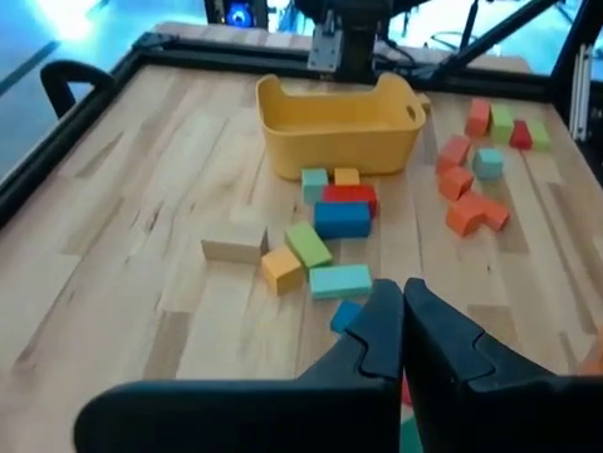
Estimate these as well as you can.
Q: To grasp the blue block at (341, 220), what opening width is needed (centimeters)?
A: I'd say 3.8 cm.
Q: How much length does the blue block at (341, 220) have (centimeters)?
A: Somewhere around 6.0 cm.
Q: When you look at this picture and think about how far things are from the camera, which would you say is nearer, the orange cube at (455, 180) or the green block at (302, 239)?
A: The green block, by the look of it.
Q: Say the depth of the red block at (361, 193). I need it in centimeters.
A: 47.3 cm from the camera.
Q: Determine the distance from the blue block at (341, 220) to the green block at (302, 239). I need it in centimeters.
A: Roughly 4.7 cm in a straight line.
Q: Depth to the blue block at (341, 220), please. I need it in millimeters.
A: The blue block at (341, 220) sits about 442 mm away.
